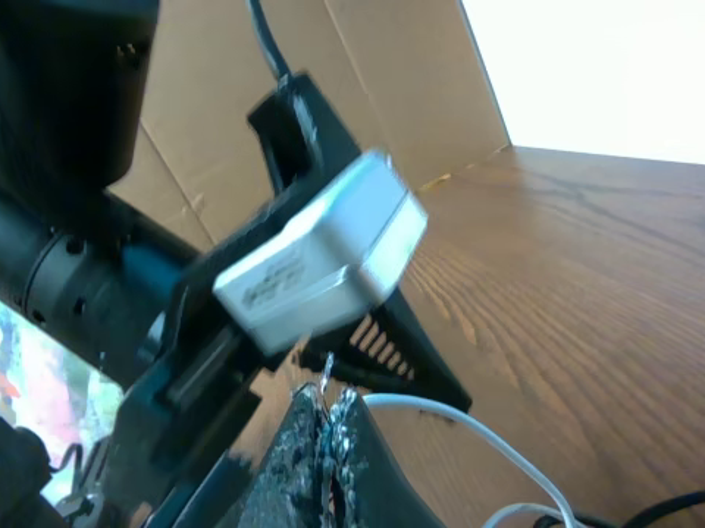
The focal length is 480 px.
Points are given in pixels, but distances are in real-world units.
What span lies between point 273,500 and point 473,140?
3.127ft

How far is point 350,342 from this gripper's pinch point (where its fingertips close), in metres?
0.11

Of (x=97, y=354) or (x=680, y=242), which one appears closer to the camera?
(x=97, y=354)

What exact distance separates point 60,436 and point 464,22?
1.13 metres

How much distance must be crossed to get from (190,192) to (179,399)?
0.80 metres

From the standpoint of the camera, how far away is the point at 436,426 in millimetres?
389

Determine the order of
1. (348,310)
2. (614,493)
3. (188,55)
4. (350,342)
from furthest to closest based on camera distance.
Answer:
(188,55) > (614,493) > (350,342) > (348,310)

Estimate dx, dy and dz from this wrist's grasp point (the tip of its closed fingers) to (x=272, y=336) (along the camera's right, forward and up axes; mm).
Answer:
(-12, 18, 17)

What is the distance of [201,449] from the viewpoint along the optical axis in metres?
0.14

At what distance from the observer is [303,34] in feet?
2.70

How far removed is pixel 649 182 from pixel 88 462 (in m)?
0.73

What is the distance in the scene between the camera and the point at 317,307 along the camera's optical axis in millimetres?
103

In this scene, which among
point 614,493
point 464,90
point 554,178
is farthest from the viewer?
point 464,90

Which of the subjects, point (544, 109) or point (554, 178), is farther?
point (544, 109)

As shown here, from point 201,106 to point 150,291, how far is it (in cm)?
75.6

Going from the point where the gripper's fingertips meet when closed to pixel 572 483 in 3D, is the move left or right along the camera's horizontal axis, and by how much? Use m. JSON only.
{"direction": "right", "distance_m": 0.142}

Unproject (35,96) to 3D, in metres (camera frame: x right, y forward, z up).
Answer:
(-0.083, 0.118, 0.044)

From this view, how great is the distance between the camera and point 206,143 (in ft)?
2.75

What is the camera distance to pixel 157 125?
2.668 feet

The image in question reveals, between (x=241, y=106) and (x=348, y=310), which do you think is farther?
(x=241, y=106)

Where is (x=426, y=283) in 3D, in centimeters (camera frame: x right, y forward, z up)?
(9.1, 60.5, -2.5)

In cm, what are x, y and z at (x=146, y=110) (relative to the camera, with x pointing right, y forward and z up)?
(-36.1, 80.4, 26.8)

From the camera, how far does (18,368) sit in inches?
34.75

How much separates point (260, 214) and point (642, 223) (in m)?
0.52

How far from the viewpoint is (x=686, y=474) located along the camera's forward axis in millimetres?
280

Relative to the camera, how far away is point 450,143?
0.93 metres

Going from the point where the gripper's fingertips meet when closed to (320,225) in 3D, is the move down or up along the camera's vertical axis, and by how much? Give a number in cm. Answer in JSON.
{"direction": "up", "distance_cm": 4.2}
